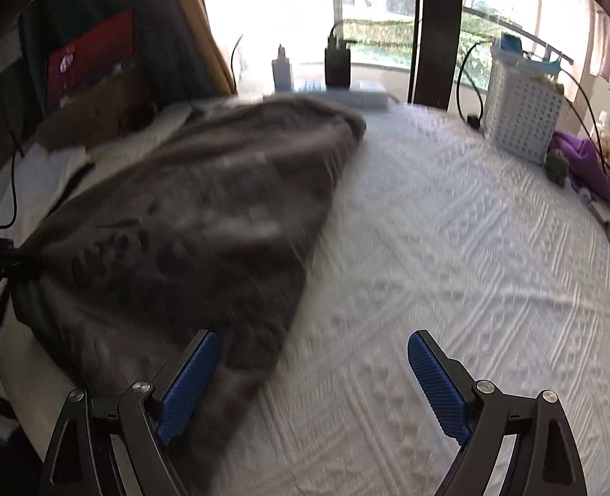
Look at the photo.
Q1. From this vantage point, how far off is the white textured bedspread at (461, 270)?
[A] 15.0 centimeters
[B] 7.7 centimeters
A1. A

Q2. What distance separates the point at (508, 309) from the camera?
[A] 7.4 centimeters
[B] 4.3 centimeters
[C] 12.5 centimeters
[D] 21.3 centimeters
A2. C

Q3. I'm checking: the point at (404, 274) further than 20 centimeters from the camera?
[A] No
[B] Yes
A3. A

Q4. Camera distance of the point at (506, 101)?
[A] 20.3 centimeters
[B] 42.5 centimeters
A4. A

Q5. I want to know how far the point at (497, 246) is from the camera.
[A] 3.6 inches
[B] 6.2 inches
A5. B

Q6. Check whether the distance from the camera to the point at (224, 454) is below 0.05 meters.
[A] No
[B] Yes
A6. A

